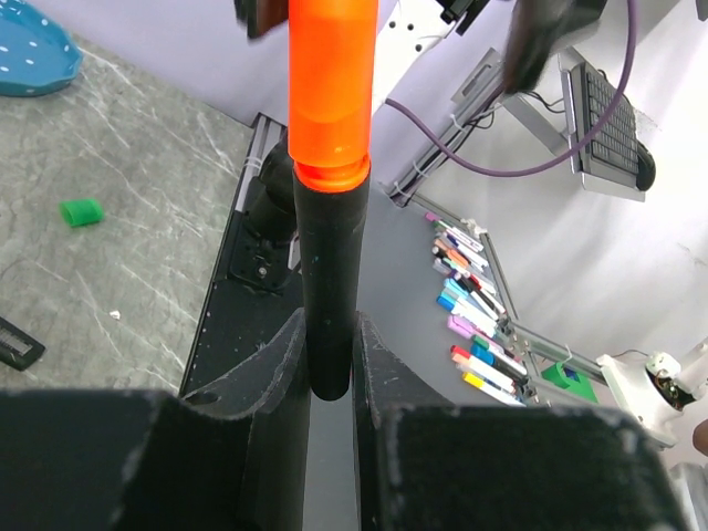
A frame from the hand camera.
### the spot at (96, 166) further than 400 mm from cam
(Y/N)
Y

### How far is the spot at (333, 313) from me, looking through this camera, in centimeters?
About 10.8 cm

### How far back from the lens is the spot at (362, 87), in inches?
About 2.9 in

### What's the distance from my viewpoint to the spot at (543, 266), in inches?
About 46.4 in

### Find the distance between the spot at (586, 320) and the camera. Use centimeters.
About 133.6 cm

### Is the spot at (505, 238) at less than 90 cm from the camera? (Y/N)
N

